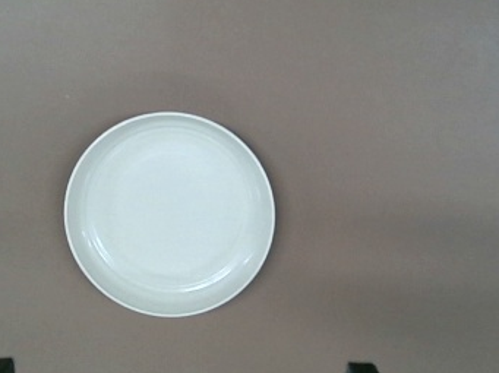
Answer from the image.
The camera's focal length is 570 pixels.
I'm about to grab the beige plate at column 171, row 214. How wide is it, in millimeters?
202 millimeters.
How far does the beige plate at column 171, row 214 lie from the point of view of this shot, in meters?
0.553 meters.
